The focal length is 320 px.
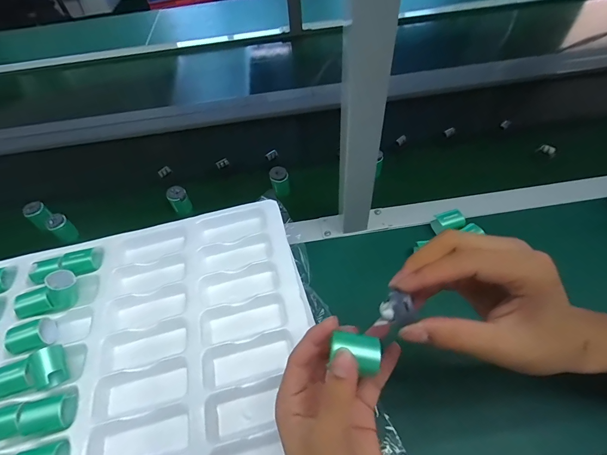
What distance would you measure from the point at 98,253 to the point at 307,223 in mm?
283

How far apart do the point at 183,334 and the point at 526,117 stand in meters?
1.163

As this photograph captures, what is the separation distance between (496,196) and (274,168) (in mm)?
362

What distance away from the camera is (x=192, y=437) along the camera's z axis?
292 millimetres

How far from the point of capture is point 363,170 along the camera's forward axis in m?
0.392

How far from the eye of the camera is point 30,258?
0.422 meters

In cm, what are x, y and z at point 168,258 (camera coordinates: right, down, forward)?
(-17.2, 3.9, 41.3)

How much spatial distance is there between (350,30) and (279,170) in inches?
10.40

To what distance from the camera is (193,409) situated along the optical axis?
1.001 feet

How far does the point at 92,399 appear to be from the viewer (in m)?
0.316

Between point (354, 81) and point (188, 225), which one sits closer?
point (354, 81)

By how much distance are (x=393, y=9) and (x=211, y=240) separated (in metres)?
0.316

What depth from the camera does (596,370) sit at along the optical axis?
23.0 centimetres

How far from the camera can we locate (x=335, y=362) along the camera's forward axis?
0.228 metres

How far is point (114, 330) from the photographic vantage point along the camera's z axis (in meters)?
0.359

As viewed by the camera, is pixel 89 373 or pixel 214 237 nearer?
pixel 89 373

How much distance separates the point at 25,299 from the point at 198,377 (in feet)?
0.760

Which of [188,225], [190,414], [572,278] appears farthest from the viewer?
[572,278]

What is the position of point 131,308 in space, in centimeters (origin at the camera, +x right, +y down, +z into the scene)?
(-20.0, 9.5, 37.6)

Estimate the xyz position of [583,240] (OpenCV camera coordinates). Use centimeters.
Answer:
(40.5, 1.9, 46.7)

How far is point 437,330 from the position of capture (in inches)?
8.51

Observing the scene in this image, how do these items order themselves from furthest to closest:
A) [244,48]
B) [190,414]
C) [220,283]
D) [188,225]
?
[244,48] → [188,225] → [220,283] → [190,414]

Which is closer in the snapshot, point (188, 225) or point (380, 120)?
point (380, 120)
